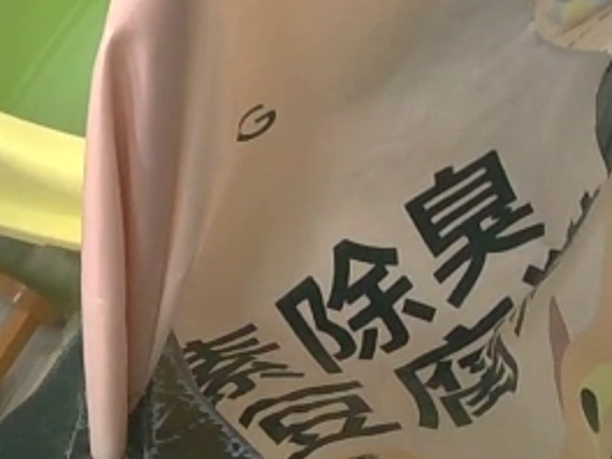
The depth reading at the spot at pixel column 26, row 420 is 97 millimeters.
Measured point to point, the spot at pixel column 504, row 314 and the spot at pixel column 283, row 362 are 42 millimeters apart.
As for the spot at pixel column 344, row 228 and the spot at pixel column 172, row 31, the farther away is the spot at pixel column 344, row 228.
